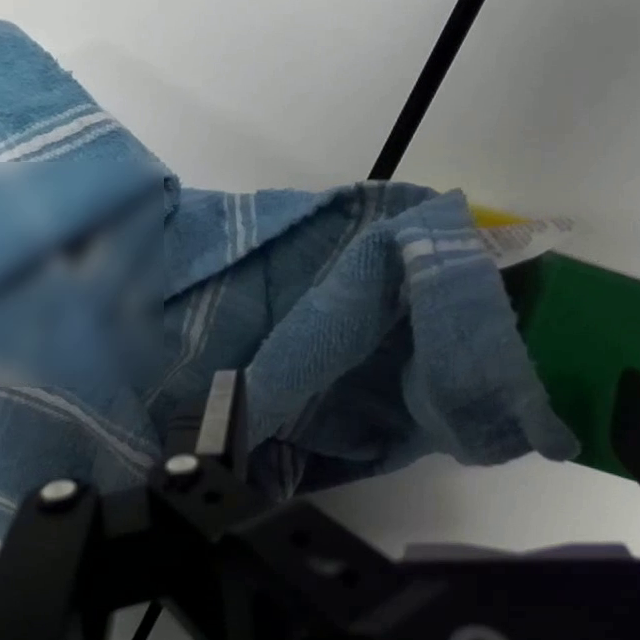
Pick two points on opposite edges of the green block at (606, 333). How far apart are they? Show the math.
True size ~ 4.2 cm
Opposite edges: (575, 432), (625, 276)
Apparent size = sqrt((625 - 575)**2 + (432 - 276)**2) = 164 px
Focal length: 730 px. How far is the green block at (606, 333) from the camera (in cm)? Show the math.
Depth = focal length * true size / apparent size = 730 * 4.2 / 164 = 18.7 cm
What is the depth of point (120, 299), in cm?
29.6
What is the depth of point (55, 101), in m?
0.282
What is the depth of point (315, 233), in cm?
29.6
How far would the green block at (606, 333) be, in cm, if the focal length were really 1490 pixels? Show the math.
Depth = focal length * true size / apparent size = 1490 * 4.2 / 164 = 38.2 cm
